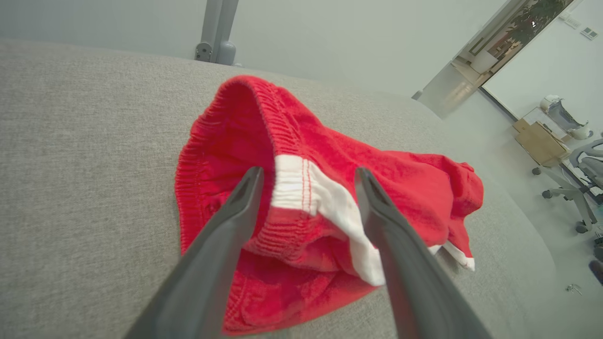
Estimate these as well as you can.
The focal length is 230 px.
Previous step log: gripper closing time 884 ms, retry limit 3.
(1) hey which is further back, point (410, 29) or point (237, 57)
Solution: point (410, 29)
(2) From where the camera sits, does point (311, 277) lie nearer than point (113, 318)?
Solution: no
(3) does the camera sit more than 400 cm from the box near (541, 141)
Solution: no
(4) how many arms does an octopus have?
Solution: An octopus has eight arms.
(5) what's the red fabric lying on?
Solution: On a grey tabletop.
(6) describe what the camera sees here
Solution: A crumpled red garment with white bands lies on a grey surface between two blurry gripper fingers, with a chair and a brown box in the background.
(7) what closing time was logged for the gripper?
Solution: The logged closing time was 884 ms.
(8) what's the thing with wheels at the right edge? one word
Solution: Chair
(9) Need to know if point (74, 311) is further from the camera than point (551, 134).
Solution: no
